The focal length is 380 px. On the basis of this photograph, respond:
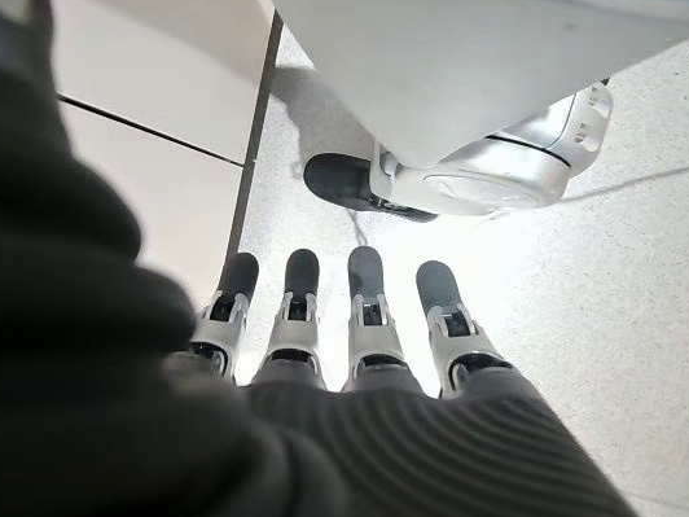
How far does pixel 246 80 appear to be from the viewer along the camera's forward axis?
403mm

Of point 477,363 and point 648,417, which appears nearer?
point 477,363

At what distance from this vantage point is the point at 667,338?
48.7cm

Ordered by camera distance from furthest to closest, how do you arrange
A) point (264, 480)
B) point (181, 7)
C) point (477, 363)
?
1. point (181, 7)
2. point (477, 363)
3. point (264, 480)

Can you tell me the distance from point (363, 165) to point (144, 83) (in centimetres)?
26.5

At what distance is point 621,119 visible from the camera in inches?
18.81

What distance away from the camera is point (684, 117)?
471 mm

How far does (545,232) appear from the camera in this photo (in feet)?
1.611

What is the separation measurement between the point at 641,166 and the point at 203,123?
48.1 cm

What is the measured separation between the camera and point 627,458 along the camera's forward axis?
0.498m

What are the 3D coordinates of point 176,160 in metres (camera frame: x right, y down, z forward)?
(-0.138, -0.082, 0.308)

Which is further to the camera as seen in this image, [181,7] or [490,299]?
[490,299]

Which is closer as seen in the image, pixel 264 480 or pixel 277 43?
pixel 264 480

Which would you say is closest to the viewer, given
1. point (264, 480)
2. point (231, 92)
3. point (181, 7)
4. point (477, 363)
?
point (264, 480)

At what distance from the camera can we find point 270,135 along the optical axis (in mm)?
513

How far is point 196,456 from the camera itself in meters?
0.050

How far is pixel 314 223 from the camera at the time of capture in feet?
1.712

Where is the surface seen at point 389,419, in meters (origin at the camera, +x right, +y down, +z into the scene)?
(0.007, 0.027, 0.065)

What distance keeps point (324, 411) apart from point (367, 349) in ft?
0.121

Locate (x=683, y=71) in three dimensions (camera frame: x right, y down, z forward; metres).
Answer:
(0.373, -0.206, 0.469)

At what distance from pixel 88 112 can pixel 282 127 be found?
0.323 metres

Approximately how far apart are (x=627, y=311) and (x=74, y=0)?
0.588 metres

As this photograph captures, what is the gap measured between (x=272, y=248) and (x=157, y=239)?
231mm
